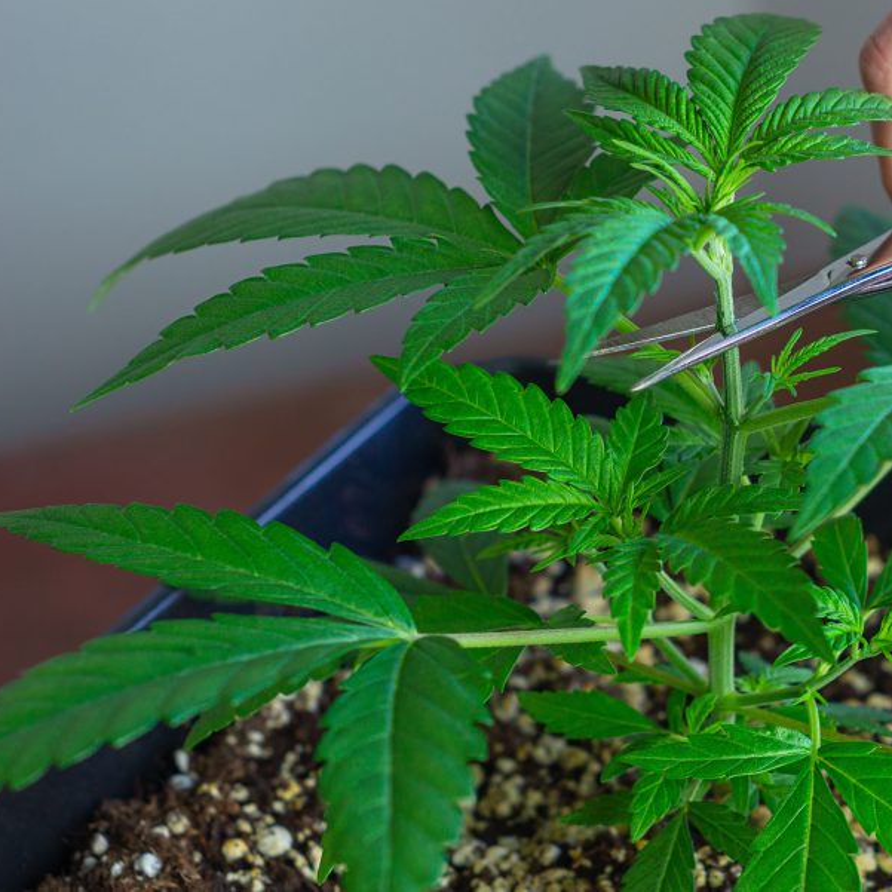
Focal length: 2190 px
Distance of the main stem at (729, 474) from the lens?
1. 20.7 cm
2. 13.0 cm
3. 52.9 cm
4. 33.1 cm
4. 33.1 cm

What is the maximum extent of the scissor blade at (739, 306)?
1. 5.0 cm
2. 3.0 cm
1. 5.0 cm

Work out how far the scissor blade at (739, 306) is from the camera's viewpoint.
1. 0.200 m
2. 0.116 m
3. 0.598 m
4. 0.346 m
4. 0.346 m

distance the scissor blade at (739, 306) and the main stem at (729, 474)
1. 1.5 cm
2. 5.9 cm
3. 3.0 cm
3. 3.0 cm

